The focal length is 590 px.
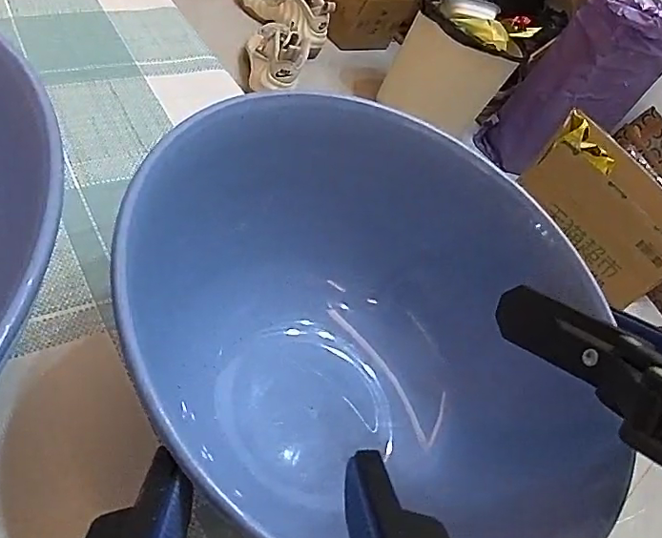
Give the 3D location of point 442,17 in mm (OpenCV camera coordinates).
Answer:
(279, -611, 1321)

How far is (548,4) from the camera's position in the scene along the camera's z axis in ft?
5.658

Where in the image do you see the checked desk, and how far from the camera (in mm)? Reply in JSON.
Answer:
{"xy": [113, 2], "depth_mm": 379}

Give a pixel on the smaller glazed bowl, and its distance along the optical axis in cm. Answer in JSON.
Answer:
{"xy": [313, 307], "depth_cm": 19.2}

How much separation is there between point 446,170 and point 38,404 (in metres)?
0.160

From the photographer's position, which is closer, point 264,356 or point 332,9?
point 264,356

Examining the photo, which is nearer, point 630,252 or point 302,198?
point 302,198

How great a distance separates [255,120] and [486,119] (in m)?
1.701

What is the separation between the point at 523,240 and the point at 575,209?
115.9 cm

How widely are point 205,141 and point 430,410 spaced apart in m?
0.112

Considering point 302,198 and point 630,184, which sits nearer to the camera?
point 302,198

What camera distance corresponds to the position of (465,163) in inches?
7.52

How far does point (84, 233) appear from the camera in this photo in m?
0.229

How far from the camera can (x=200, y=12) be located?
1435mm

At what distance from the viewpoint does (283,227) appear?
0.184m

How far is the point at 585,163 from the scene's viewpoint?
46.42 inches

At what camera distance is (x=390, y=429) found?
187 millimetres

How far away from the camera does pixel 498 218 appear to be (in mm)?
192

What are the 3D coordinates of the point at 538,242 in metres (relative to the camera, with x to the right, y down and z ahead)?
(0.070, -0.010, 0.188)
